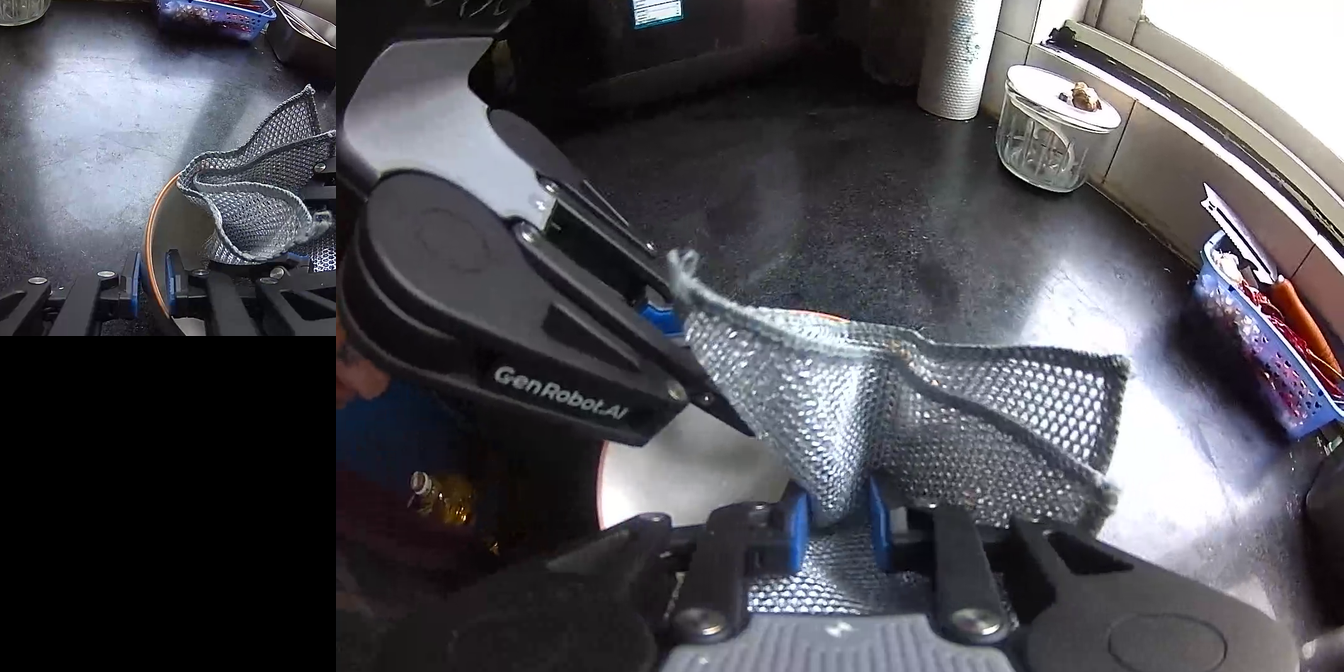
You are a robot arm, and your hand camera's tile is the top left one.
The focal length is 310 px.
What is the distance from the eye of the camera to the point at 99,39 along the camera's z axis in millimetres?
328

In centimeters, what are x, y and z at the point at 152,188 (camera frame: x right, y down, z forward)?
(-1.1, 1.6, 23.3)

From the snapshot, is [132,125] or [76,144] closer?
[76,144]

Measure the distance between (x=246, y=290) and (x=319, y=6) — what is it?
1.761 ft

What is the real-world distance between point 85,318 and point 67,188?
152 millimetres

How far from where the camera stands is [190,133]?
276 mm

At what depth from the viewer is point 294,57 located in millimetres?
387

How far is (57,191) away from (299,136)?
16.2 cm

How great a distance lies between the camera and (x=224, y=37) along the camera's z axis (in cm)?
38.8

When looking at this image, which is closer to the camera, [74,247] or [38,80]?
[74,247]

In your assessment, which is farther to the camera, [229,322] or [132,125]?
[132,125]

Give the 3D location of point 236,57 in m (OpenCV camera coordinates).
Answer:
(0.088, -0.142, 0.379)

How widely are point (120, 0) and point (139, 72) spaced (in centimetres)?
17.0

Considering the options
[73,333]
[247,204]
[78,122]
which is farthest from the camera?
[78,122]

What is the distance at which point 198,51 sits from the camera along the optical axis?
363mm

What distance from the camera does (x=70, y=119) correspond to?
0.251 m

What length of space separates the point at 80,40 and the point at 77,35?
11mm

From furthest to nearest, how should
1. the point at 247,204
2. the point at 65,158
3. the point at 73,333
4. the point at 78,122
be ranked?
the point at 78,122 > the point at 65,158 > the point at 247,204 > the point at 73,333

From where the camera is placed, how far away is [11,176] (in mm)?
207

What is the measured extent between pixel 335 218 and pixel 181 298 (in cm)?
9.6

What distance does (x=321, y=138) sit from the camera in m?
0.155

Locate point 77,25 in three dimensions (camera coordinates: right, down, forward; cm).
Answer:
(-10.5, -17.0, 33.6)

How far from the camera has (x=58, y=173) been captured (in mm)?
220
